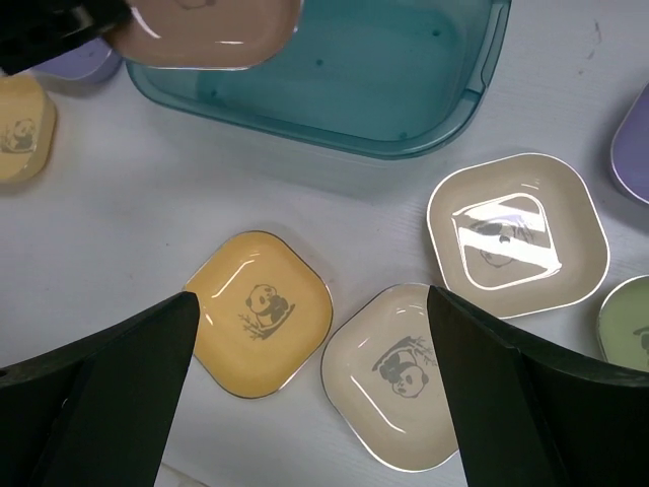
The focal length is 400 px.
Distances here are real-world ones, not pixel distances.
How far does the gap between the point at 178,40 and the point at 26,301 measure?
38.8cm

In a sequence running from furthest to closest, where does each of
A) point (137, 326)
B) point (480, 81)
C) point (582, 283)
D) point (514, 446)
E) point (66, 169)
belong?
point (66, 169) > point (582, 283) > point (480, 81) > point (137, 326) > point (514, 446)

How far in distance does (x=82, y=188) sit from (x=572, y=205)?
55.1 centimetres

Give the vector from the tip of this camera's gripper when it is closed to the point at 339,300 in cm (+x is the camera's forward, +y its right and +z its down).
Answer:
(26.2, 1.8, 3.6)

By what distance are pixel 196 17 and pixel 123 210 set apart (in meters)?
0.277

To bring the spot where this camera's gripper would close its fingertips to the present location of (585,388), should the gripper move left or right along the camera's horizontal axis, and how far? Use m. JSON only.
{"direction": "right", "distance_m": 0.044}

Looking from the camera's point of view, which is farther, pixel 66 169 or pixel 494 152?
pixel 66 169

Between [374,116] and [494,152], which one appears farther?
[374,116]

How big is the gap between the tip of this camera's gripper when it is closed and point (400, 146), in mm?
231

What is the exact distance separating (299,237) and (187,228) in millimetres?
133

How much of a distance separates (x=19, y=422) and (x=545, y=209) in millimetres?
425

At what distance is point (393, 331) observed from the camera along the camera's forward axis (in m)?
0.396

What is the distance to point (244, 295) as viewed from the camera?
1.398 feet

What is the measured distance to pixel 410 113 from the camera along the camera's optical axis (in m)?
0.432

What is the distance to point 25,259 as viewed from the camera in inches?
19.26

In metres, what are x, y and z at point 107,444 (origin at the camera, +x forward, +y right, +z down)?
(0.088, -0.049, 0.044)

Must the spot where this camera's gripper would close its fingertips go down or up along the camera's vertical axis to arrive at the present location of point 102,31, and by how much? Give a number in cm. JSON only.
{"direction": "up", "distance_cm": 14.9}

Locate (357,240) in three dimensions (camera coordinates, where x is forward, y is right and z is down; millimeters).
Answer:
(419, 32, -6)

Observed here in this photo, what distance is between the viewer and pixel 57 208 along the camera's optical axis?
1.619ft

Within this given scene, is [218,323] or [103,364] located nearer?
[103,364]

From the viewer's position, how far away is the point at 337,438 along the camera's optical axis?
1.273 ft

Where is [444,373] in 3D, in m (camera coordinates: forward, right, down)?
(0.131, 0.039, 0.042)

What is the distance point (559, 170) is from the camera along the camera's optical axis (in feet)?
1.241

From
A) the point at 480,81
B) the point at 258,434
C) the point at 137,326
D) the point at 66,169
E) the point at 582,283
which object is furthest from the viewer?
the point at 66,169

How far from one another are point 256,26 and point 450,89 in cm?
24.0

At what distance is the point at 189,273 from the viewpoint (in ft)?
1.464

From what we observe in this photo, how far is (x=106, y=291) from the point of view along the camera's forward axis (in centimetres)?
46.1
